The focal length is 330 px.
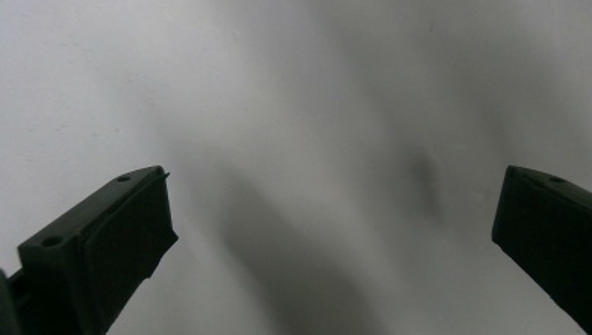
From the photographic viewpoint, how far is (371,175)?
0.114m

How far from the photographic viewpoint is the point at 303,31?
11.0 centimetres

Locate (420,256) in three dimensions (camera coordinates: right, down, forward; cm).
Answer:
(4.5, 3.2, 11.7)

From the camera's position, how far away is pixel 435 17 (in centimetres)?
10.7

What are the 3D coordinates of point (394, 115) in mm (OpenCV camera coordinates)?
(34, -18, 112)

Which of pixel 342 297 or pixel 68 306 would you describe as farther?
pixel 342 297

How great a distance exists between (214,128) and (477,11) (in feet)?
0.316

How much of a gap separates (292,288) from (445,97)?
86 mm

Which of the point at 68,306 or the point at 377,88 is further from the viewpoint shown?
the point at 377,88

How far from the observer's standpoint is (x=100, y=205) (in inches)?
2.69

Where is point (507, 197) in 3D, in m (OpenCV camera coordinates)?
(0.055, 0.008, 0.083)

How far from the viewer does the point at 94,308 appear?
0.061 m

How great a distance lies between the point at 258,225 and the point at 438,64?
83 millimetres

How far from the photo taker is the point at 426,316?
119 mm

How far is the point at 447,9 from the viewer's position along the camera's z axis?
107 millimetres

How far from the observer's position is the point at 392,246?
11.7 centimetres

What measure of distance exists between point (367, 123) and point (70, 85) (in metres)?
0.104

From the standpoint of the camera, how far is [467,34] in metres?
0.108

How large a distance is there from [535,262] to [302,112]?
7.8 centimetres

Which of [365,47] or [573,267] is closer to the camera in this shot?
[573,267]

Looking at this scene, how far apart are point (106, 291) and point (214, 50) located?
0.262 ft
